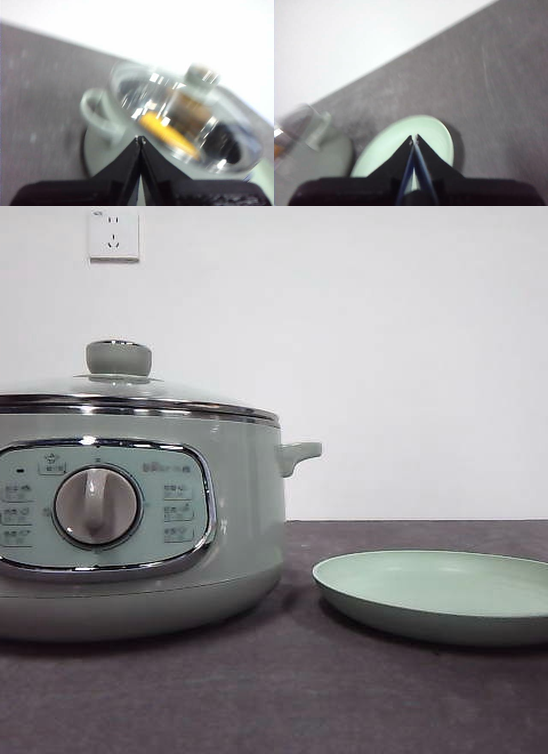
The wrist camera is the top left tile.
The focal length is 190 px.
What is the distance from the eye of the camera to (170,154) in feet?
0.664

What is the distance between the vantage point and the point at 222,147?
328 mm

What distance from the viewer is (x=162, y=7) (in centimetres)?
75.2

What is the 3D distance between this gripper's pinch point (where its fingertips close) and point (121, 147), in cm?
9.6

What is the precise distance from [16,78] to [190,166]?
1.346 ft

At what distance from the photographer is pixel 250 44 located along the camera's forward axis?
0.981 meters

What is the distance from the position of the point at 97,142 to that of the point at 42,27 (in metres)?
0.580

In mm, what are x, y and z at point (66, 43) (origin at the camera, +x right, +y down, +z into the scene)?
(-268, -220, 716)

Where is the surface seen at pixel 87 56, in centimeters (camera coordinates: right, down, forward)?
(-18.7, -16.3, 68.6)

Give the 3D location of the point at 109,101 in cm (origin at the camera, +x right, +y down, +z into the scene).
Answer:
(-3.9, -0.2, 24.4)

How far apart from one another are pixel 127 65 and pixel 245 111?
755mm

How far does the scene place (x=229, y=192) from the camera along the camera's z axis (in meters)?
0.053

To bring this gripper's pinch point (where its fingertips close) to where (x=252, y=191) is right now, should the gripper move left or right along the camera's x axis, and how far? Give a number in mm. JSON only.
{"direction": "right", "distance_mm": 31}

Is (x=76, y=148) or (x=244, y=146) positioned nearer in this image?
(x=244, y=146)

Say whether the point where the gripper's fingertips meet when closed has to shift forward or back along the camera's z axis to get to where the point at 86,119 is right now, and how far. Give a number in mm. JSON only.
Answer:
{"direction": "forward", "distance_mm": 80}

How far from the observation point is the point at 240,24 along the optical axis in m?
0.900

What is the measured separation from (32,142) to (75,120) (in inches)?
3.81

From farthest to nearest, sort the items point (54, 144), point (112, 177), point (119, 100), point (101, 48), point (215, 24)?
point (215, 24)
point (101, 48)
point (54, 144)
point (119, 100)
point (112, 177)

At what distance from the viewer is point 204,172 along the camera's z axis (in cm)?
20.4

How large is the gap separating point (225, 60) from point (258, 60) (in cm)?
18.3

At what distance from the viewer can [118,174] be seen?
8.2 cm

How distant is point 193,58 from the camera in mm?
937

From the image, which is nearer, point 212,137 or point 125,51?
point 212,137

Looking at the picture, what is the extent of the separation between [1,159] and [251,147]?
347 mm

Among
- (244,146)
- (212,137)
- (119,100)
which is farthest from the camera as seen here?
(212,137)

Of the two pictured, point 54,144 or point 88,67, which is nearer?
point 54,144

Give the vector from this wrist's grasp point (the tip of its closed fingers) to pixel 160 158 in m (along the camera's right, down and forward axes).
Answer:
(0.010, 0.001, -0.036)
